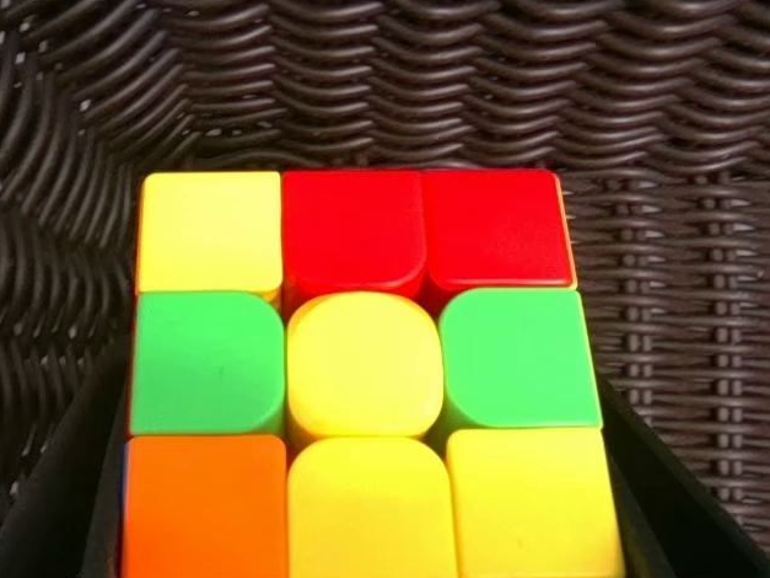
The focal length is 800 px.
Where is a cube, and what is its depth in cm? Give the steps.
Location: (208, 389)
Endpoints: (133, 364), (284, 364)
Span in the image = 284 - 133 = 151 px
True span: about 1.9 cm
Depth = focal length * true span / span in the image = 800 * 1.9 / 151 = 10.1 cm
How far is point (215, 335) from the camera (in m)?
0.101
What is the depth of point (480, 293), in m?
0.104
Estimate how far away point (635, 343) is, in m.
0.176
